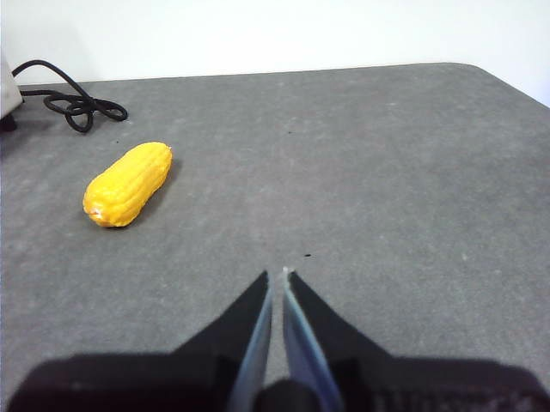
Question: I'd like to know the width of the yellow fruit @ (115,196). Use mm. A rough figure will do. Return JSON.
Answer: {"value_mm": 46}

